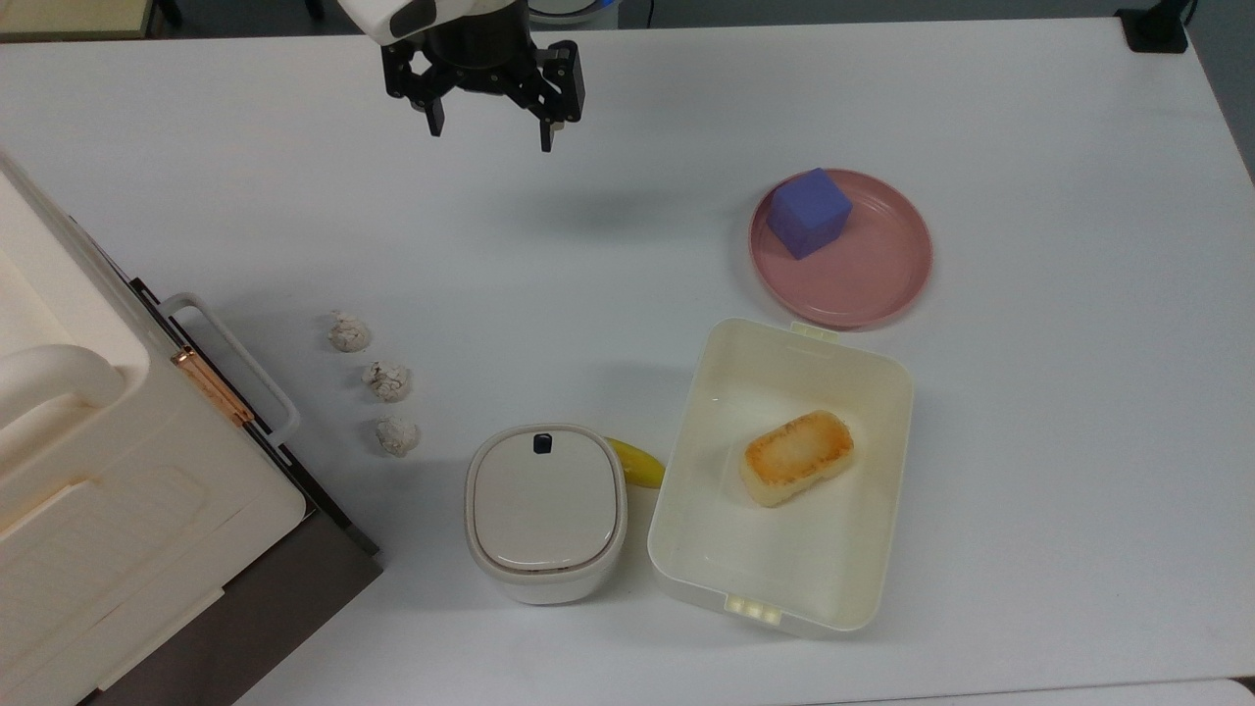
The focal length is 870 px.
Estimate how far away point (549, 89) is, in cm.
68.9
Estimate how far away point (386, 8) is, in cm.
52.7
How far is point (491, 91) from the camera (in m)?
0.672
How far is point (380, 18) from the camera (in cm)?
53.0
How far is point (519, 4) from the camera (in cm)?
59.5
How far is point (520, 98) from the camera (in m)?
0.666
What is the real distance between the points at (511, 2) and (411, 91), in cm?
14.4
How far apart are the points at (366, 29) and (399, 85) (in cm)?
14.2
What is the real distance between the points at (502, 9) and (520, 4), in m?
0.022
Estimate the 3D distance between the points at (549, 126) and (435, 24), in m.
0.140
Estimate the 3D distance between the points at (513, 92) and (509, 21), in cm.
7.5
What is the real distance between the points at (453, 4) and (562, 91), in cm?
12.7
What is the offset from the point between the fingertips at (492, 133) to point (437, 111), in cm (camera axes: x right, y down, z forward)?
-4.3, -1.5, -1.6
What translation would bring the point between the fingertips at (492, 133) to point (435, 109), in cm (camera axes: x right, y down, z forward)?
-4.2, -1.4, -2.5
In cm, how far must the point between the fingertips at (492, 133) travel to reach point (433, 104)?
5.5
